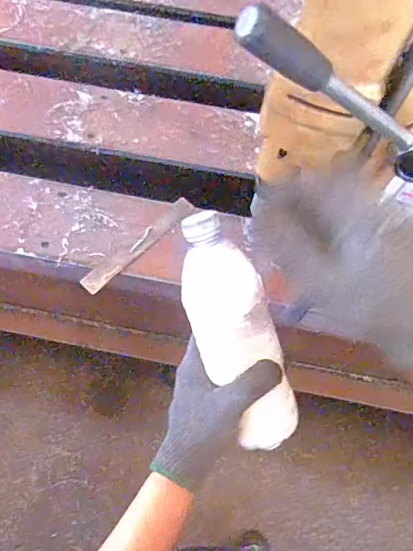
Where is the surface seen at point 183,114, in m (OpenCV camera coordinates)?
(-0.045, -0.280, 0.811)

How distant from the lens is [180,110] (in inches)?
32.11

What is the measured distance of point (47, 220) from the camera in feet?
2.296

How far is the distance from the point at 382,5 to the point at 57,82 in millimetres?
645

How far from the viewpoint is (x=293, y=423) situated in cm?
41.6

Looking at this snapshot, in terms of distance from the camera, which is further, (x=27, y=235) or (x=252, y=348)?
(x=27, y=235)

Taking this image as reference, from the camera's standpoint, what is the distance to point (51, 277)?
0.671 m

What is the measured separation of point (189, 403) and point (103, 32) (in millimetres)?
838

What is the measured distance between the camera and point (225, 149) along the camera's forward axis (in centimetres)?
80.0

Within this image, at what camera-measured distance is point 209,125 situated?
2.673 ft

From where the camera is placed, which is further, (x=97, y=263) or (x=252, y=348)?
(x=97, y=263)

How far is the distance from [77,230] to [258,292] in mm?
410

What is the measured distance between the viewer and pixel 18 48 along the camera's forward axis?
0.902 meters

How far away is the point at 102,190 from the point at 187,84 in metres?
0.273

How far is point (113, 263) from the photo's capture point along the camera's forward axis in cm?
67.5

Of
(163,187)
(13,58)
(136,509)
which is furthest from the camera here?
(13,58)

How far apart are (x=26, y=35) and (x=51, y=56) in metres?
0.080

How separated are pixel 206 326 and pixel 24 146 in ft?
1.848

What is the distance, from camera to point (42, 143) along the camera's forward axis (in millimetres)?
773

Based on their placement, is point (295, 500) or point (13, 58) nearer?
point (295, 500)

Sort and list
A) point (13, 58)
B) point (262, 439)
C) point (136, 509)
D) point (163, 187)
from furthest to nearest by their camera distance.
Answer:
point (13, 58)
point (163, 187)
point (262, 439)
point (136, 509)

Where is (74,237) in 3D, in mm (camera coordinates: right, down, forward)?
(-211, -59, 691)

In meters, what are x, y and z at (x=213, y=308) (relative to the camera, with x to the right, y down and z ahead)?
(0.006, 0.030, 0.385)
